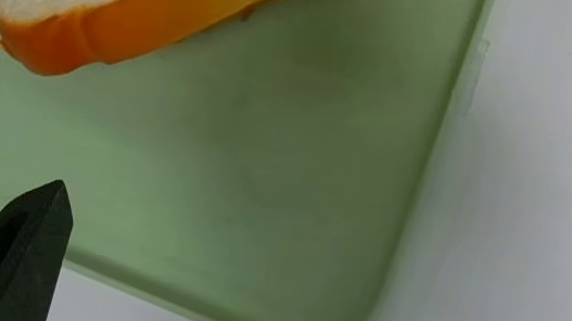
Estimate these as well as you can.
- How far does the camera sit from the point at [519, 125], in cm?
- Its depth is about 26.7 centimetres.
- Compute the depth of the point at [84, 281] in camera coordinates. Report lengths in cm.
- It's about 29.3 centimetres away.
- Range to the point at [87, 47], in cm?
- About 22.8 centimetres.
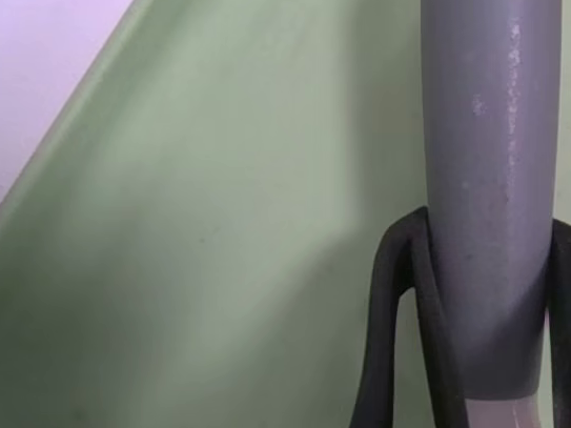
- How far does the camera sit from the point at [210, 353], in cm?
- Its depth is about 14.6 centimetres.
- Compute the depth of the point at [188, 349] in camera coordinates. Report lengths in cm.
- It's about 14.7 centimetres away.
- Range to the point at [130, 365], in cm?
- About 15.0 centimetres.
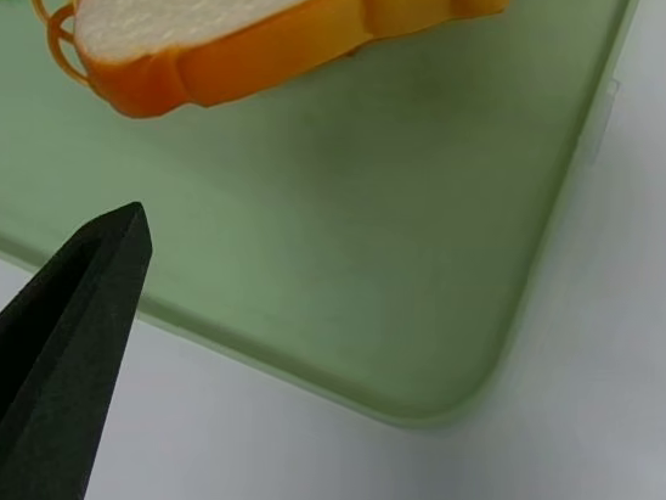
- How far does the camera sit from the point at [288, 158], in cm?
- Its depth is about 30.1 centimetres.
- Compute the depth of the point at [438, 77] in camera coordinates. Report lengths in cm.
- It's about 28.9 centimetres away.
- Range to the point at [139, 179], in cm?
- About 31.8 centimetres.
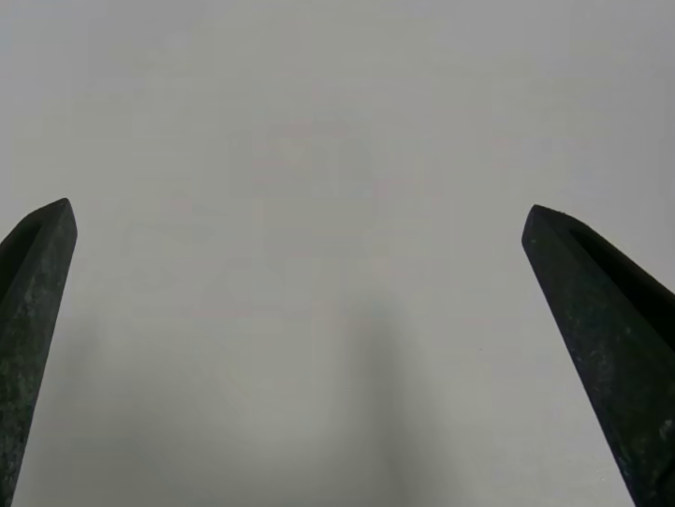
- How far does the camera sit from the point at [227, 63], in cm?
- Its depth is about 29.0 centimetres.
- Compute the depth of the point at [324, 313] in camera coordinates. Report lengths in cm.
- It's about 21.3 centimetres away.
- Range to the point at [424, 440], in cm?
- About 18.7 centimetres.
